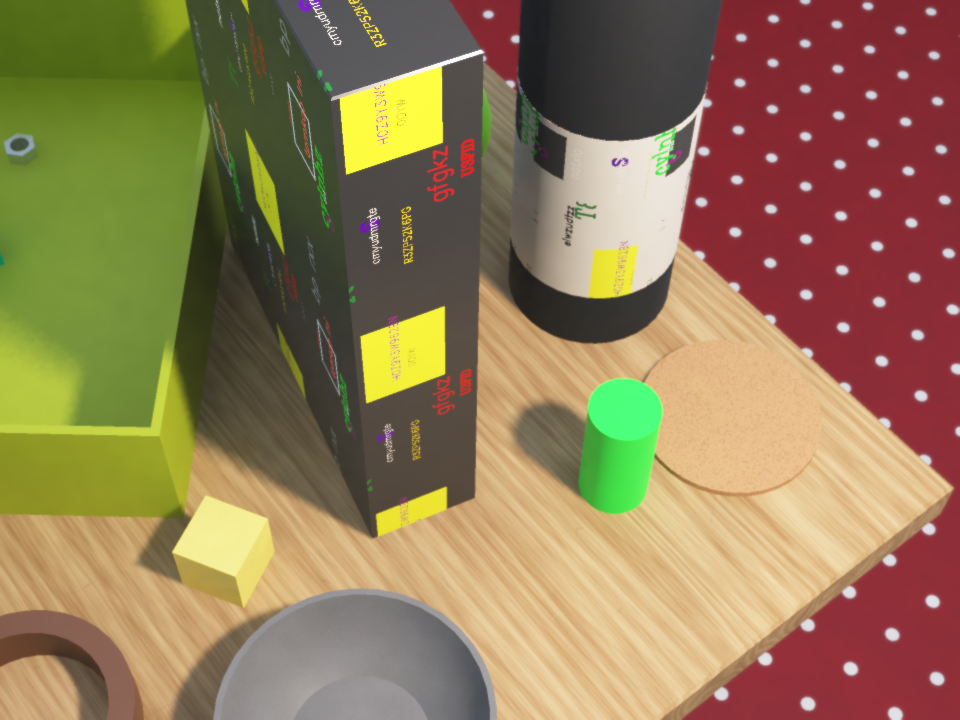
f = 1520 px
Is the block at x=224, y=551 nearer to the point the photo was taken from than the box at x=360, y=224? no
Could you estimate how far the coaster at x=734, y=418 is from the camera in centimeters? roughly 77.7cm
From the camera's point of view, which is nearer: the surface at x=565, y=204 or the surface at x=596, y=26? the surface at x=596, y=26
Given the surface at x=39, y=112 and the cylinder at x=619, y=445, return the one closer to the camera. the cylinder at x=619, y=445
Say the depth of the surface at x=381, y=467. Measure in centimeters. roughly 69.0cm
